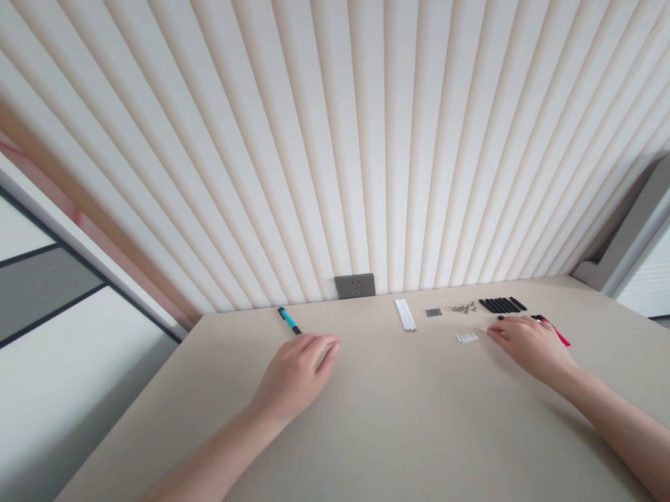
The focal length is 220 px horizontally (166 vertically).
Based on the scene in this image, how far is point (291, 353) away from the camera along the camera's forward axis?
311mm

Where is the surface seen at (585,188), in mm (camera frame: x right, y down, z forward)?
(493, -165, 336)

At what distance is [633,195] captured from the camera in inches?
13.23

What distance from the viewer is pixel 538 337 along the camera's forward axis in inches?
10.75

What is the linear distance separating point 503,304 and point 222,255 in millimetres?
603

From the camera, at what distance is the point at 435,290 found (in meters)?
0.514

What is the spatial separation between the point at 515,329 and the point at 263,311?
0.503 meters

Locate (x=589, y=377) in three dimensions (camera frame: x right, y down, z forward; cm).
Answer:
(32.0, 21.5, 21.9)

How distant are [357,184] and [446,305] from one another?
74.3 centimetres

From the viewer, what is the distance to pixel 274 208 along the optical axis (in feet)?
1.305

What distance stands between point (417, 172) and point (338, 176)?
12.88 inches

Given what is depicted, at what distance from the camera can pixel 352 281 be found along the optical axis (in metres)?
0.505

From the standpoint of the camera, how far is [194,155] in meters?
0.354

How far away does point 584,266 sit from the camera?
0.459 meters

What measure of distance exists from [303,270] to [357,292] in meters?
0.143

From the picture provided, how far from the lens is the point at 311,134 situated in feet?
2.771

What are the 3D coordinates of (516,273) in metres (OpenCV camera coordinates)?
(0.475, 0.080, 0.495)

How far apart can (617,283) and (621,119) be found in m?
0.464
